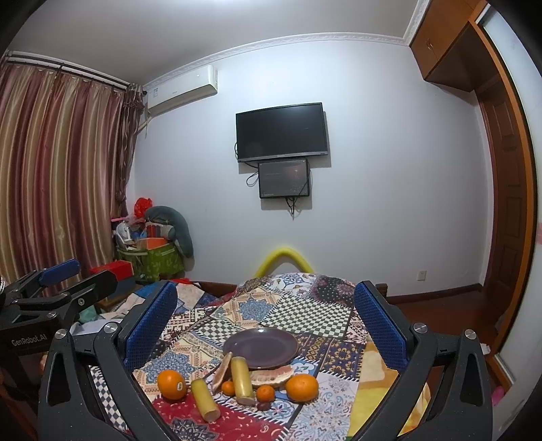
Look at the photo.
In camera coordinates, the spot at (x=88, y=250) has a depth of 4.6 feet.
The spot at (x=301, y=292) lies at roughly 2.6 feet from the camera.
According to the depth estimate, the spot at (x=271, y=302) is 2.5 feet from the camera.
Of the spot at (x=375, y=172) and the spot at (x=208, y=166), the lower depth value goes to the spot at (x=375, y=172).
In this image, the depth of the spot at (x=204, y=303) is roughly 3.7 feet.
